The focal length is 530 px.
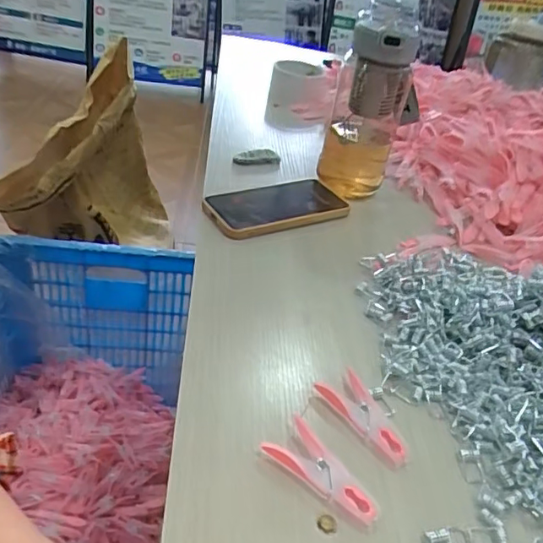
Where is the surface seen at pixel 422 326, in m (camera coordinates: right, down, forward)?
(0.128, 0.046, 0.449)

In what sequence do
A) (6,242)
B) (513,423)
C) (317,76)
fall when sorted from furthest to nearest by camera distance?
(6,242), (317,76), (513,423)

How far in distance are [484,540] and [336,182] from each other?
45.7cm

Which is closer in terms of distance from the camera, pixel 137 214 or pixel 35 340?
pixel 35 340

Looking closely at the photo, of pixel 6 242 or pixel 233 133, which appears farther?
pixel 6 242

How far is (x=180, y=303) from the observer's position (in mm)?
1136

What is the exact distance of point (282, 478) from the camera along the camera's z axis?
329 millimetres

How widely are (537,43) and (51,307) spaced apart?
3.752ft

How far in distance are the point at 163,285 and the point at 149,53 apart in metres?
1.97

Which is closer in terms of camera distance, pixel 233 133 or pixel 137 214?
pixel 233 133

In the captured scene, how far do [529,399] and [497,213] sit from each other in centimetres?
28.6

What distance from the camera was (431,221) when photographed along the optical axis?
24.98 inches

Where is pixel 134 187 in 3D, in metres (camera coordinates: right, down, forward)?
(-0.377, -0.231, 1.468)

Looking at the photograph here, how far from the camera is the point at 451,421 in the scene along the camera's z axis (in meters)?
0.39

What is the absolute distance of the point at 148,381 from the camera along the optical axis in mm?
1228

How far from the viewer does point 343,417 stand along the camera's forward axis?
0.37 m

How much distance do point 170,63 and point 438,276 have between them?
8.508ft

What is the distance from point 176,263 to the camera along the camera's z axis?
1.06m

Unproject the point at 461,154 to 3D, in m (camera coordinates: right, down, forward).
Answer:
(0.250, -0.154, 0.702)

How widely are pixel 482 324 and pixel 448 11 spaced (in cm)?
248.6

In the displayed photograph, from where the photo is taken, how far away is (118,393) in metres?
1.12

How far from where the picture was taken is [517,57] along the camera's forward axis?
1108 millimetres

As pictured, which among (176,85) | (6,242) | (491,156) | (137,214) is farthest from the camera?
(176,85)
